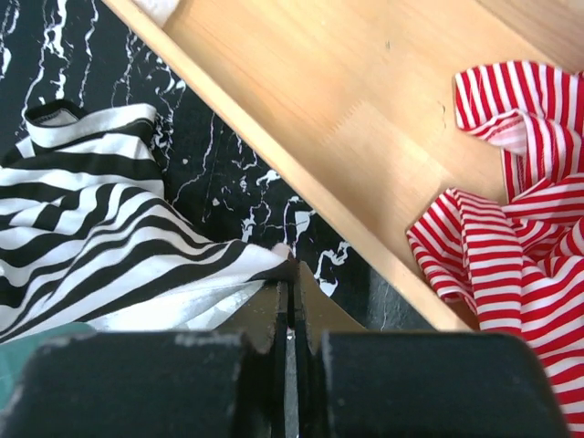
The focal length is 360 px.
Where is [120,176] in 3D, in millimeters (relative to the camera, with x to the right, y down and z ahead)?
(-152, -40, 310)

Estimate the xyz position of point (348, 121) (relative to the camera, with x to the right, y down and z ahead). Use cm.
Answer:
(4.4, -8.6, 30.3)

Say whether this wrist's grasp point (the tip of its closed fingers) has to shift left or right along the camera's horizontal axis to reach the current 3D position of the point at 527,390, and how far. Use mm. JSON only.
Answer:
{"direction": "right", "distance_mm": 21}

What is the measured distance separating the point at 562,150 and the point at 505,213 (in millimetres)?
60

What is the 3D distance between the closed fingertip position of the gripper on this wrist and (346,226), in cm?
10.9

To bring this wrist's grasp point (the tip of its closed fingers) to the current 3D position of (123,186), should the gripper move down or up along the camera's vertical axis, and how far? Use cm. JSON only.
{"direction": "up", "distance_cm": 4.8}

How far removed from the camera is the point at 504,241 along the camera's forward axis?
0.212m

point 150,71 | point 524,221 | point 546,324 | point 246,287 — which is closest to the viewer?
point 246,287

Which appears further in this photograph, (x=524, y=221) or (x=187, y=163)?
(x=187, y=163)

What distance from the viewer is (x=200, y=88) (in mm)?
273

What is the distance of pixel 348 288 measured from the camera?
0.982ft

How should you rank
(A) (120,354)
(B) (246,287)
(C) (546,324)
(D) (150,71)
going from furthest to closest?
(D) (150,71)
(C) (546,324)
(B) (246,287)
(A) (120,354)

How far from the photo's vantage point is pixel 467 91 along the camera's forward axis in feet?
0.913

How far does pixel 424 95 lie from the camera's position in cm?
29.6

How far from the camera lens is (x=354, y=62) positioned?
30.6cm

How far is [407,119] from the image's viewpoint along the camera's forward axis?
29.6cm

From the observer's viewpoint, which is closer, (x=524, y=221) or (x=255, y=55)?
(x=524, y=221)

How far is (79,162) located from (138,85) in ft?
0.309

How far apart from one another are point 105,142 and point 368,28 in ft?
0.807

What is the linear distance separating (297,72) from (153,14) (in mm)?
134

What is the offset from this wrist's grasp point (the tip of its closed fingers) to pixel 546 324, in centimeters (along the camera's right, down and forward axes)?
(13.3, 3.4, 3.6)

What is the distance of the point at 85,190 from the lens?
292 mm

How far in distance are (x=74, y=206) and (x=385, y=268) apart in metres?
0.256

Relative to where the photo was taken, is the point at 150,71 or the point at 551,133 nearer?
the point at 551,133

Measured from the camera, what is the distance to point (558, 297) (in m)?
0.186

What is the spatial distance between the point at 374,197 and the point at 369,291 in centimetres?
7.8

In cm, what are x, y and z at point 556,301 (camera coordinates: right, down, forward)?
(13.7, 4.1, 18.6)
